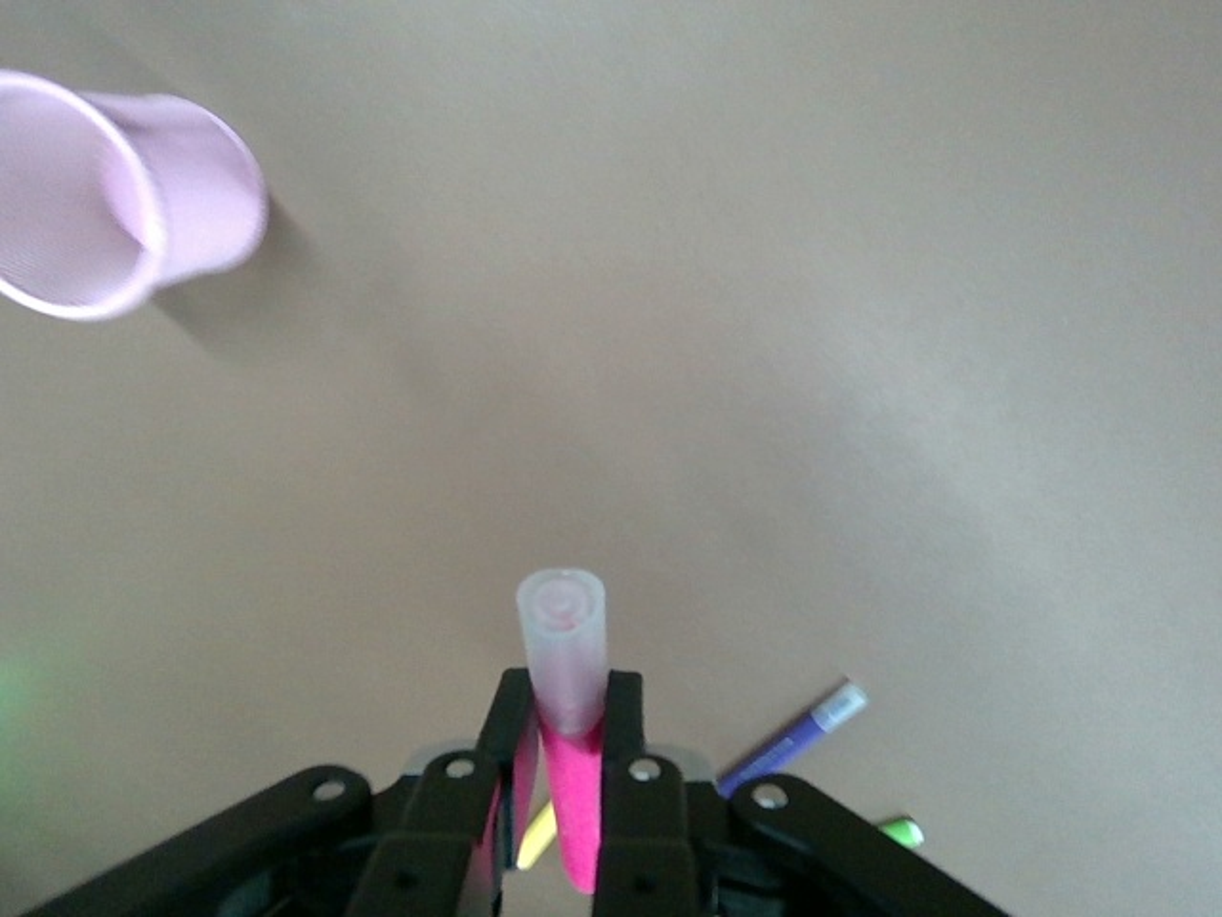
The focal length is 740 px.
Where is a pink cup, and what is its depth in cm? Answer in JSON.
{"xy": [159, 191], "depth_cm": 28.8}
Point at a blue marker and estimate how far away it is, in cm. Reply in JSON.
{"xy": [846, 702], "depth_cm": 49.3}
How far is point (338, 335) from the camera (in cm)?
40.2
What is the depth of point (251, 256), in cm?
38.6
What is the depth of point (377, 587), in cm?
47.1
